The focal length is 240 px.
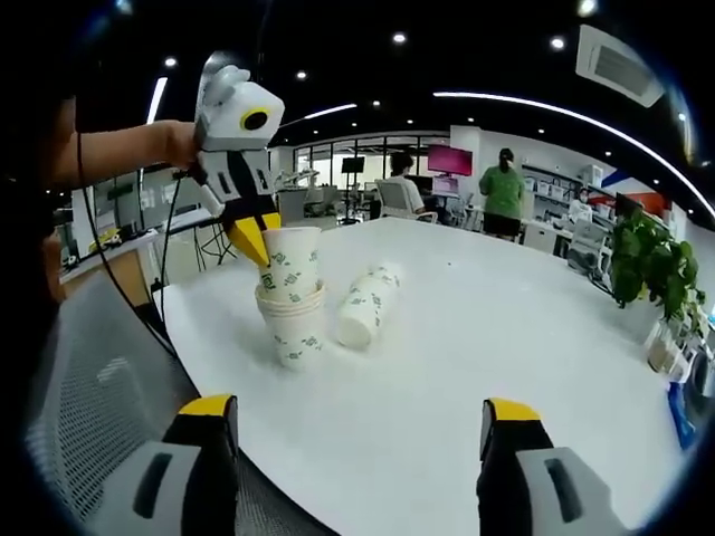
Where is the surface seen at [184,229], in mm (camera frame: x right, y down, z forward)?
(-410, -136, 436)

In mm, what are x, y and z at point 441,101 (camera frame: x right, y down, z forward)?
(1528, -3409, 3116)

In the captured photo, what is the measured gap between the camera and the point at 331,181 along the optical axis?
5.448m

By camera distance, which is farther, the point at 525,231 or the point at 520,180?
the point at 525,231

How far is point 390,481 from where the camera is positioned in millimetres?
143

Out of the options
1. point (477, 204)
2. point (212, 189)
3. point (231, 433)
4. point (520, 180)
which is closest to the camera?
point (231, 433)

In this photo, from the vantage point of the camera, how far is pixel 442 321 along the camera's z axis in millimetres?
366

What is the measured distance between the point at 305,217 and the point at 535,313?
5379mm

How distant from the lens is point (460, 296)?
44.3 centimetres

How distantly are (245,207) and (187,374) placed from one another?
0.740ft

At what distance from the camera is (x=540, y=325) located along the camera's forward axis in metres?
0.344

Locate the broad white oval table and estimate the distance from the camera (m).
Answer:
(525, 370), 0.250 m

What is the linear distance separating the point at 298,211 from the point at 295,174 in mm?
924

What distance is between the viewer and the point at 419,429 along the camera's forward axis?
192mm

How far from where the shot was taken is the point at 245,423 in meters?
0.186

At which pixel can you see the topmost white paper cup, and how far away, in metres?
(289,266), 0.206 metres

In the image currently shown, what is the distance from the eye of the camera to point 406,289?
46.6 centimetres

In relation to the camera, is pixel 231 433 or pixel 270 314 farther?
pixel 270 314

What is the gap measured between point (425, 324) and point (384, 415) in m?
0.182
